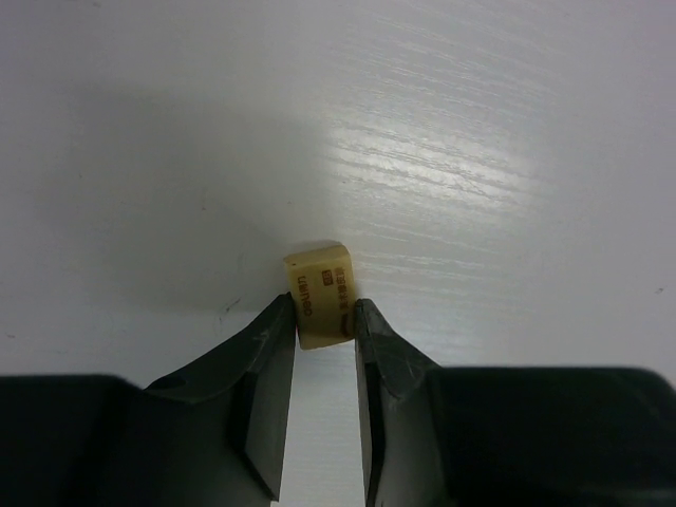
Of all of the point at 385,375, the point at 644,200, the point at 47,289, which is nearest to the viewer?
the point at 385,375

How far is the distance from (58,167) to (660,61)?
198 millimetres

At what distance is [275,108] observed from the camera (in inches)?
4.97

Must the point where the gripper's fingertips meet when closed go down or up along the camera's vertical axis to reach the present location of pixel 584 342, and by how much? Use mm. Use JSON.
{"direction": "down", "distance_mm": 20}

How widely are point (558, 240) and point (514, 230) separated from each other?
20 mm

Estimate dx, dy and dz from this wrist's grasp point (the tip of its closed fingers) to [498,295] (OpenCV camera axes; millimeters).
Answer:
(68, -2, 14)

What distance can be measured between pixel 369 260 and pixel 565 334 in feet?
0.315

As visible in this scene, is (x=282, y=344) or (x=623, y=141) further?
(x=623, y=141)

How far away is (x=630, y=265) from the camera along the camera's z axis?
6.62 inches

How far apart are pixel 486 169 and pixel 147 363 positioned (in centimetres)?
14.1

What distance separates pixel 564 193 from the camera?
0.152 m

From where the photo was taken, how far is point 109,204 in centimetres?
12.9

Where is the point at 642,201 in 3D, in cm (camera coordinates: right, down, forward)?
(11.7, -2.2, 15.8)

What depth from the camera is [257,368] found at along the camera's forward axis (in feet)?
0.275

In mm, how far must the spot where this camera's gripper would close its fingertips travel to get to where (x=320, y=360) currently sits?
27

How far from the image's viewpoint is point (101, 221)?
0.428 ft

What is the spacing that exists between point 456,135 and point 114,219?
0.377 feet

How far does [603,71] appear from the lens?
0.137 meters

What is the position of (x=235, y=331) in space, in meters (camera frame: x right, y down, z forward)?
(-0.039, 0.026, 0.152)

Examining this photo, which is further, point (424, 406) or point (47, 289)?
point (47, 289)

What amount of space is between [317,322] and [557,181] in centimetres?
10.1

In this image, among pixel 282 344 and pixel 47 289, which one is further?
pixel 47 289

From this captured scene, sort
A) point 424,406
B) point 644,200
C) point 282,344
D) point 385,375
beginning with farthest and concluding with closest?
point 644,200
point 282,344
point 385,375
point 424,406

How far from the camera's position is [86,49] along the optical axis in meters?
0.113

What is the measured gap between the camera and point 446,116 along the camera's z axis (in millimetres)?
135

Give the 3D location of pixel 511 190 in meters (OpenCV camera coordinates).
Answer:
(0.062, -0.025, 0.148)

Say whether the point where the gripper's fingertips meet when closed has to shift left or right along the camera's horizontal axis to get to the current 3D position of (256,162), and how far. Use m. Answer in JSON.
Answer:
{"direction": "left", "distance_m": 0.021}
